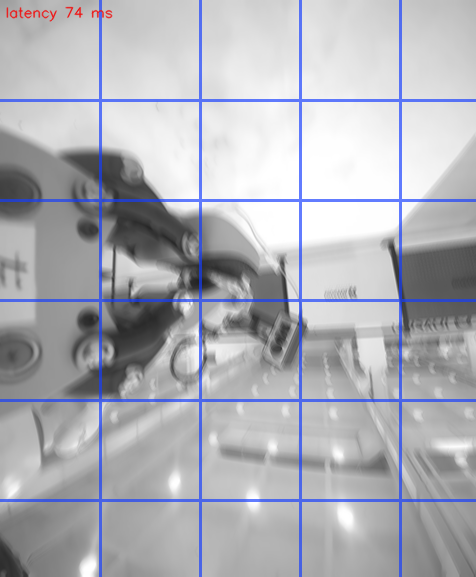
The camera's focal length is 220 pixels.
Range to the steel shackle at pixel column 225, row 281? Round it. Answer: It's 0.11 m away.
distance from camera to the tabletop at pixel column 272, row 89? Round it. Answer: About 0.20 m from the camera.
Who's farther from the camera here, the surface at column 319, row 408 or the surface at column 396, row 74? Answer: Looks like the surface at column 319, row 408.
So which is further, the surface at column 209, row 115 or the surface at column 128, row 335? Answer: The surface at column 209, row 115 is further.
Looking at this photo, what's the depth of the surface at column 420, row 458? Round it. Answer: The camera is 3.42 m from the surface at column 420, row 458.
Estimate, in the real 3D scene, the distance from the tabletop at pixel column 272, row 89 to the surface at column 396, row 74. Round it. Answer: I get 0.11 m.
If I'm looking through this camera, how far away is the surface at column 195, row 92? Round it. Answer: About 0.20 m.
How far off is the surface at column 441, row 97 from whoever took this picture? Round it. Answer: The surface at column 441, row 97 sits about 0.19 m away.
